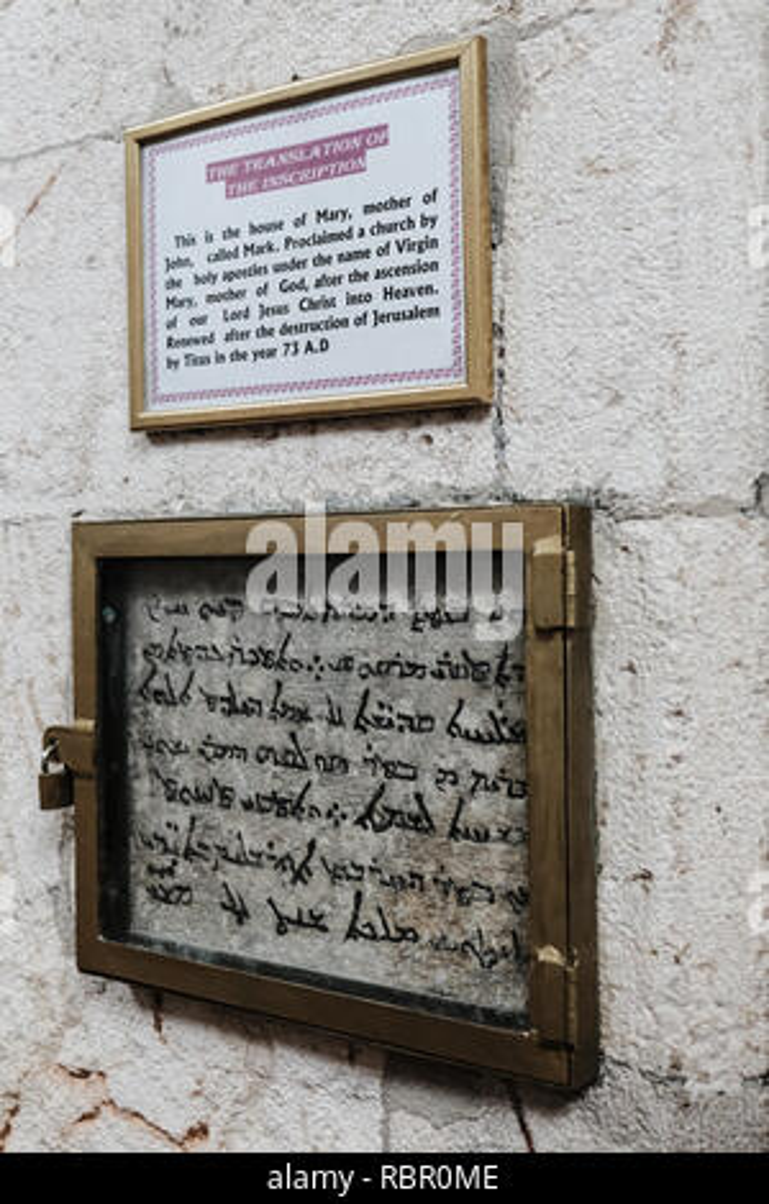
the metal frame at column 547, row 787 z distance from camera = 1.3 m.
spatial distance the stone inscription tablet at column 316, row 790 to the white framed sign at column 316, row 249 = 0.4 m.
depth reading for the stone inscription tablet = 1.4 m.
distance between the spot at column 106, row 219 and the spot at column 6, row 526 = 0.3 m.
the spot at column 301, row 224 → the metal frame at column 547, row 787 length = 0.5 m.
